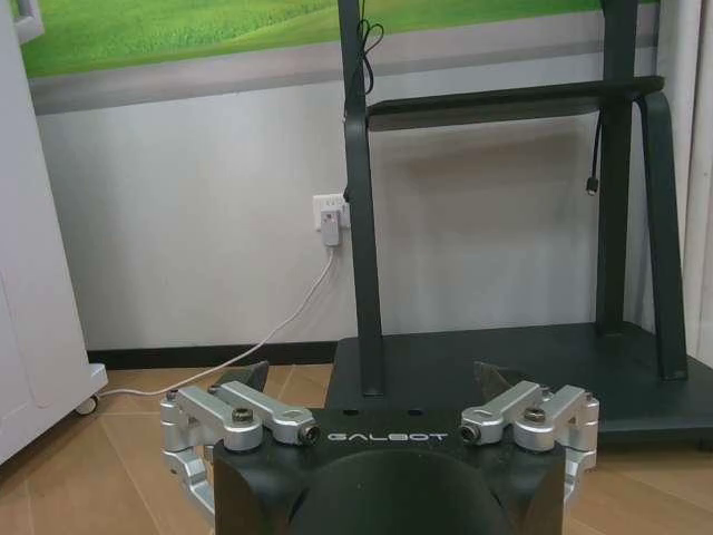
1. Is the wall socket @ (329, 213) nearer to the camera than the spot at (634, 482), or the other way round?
Pretty sure it's the spot at (634, 482).
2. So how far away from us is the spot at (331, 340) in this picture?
Looks like 1.135 m.
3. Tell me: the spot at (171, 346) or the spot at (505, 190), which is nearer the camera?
The spot at (505, 190) is closer to the camera.
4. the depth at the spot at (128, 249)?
1.132 m or so.
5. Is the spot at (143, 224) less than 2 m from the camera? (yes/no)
Yes
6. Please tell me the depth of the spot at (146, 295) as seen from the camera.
About 1.157 m from the camera.
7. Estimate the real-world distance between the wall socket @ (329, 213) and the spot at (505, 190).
About 0.415 m apart.
